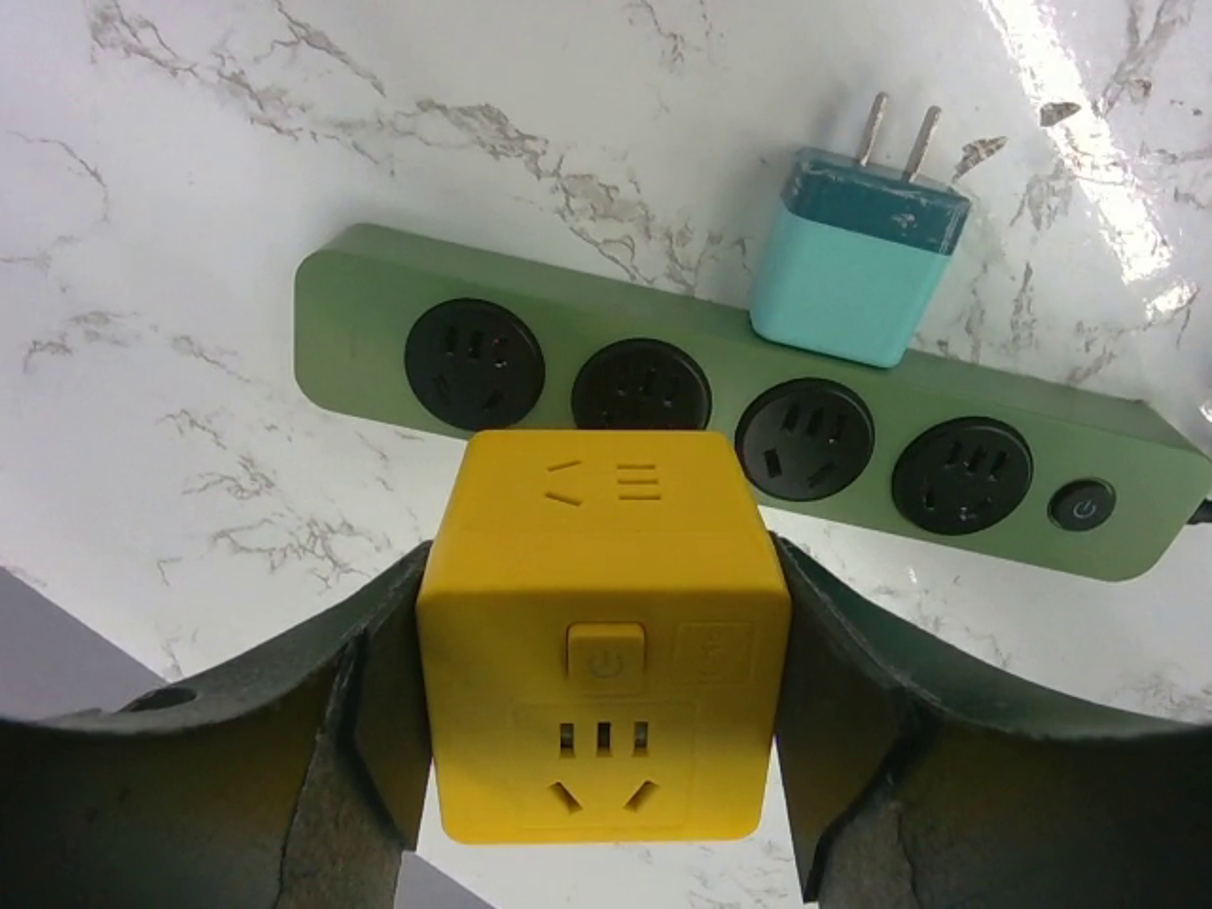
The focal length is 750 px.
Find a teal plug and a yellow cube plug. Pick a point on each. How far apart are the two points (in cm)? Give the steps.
Teal plug: pixel (864, 237), depth ≈ 17.3 cm
Yellow cube plug: pixel (603, 606), depth ≈ 11.1 cm
Offset across the image ≈ 9.5 cm
Depth offset = 17.3 - 11.1 = 6.2 cm
Straight-line distance = sqrt(offset across the image^2 + depth offset^2) = sqrt(9.5^2 + 6.2^2) = 11.3 cm
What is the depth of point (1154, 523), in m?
0.205
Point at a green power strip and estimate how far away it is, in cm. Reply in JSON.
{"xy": [1091, 481], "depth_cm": 20.0}
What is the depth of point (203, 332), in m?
0.226
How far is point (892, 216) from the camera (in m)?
0.170
